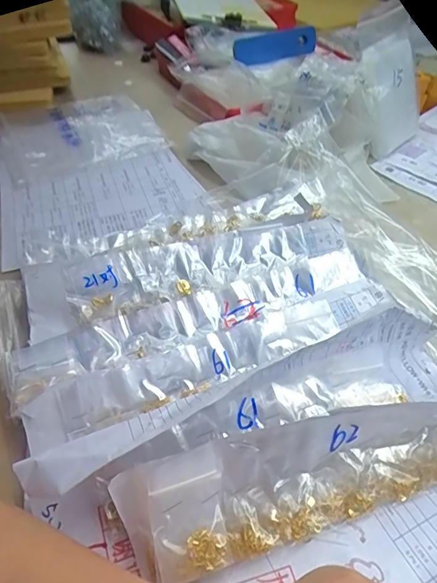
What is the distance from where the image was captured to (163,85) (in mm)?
720

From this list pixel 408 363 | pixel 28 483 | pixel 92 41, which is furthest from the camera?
pixel 92 41

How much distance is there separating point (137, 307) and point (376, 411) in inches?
7.75

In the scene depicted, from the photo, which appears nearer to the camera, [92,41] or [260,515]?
[260,515]

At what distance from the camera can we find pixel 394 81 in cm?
51.6

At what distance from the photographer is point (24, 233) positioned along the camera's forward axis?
438 millimetres

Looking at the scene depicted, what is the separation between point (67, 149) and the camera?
565mm

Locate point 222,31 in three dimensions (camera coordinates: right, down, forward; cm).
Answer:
(0.6, -41.7, 68.9)

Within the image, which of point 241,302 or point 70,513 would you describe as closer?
point 70,513

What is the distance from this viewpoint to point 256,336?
33.0cm

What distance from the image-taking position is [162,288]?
1.213 ft

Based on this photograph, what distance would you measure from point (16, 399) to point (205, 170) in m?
0.349

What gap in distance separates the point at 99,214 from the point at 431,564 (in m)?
0.412

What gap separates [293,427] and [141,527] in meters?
0.101

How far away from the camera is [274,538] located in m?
0.244

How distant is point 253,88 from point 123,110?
207 mm

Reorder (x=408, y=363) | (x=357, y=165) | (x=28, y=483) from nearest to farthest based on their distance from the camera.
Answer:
(x=28, y=483)
(x=408, y=363)
(x=357, y=165)

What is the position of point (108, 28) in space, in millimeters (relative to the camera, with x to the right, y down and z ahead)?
(-210, -503, 822)

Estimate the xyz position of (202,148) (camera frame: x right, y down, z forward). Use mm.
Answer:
(-19, -174, 524)

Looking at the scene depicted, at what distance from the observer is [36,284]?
35.8 cm

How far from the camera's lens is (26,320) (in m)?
0.351

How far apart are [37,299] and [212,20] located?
58.8 centimetres
